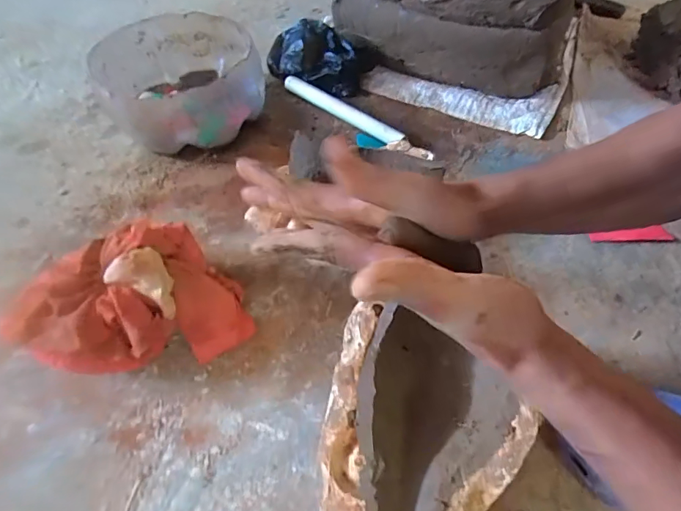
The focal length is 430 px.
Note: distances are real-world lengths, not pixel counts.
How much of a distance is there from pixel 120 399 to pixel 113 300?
125 millimetres

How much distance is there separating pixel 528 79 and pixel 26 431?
2.661ft

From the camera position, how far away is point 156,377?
515 mm

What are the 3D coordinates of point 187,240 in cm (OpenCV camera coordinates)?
(-16.5, -2.0, 50.2)

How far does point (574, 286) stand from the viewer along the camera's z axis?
0.526 meters

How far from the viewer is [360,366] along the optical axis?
0.416 metres

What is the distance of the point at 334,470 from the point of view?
394mm

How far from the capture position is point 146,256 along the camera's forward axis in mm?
446

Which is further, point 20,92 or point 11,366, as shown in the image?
point 20,92

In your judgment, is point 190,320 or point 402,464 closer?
point 402,464

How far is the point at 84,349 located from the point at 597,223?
0.461 m

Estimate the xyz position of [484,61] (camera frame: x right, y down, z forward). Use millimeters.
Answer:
(247, -330, 680)

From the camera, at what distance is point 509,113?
699mm

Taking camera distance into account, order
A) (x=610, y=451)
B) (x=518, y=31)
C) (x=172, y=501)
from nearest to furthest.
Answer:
(x=610, y=451), (x=172, y=501), (x=518, y=31)

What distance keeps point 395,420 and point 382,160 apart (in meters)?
0.302

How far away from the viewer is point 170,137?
0.649m

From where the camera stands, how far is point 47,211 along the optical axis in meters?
0.665

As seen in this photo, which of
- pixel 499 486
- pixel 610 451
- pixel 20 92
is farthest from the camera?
pixel 20 92

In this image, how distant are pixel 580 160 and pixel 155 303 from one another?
407mm

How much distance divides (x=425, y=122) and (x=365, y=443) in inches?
20.48

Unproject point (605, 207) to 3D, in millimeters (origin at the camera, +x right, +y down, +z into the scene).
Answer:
(190, -34, 286)

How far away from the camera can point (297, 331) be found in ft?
1.755

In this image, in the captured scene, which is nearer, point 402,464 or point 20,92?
point 402,464
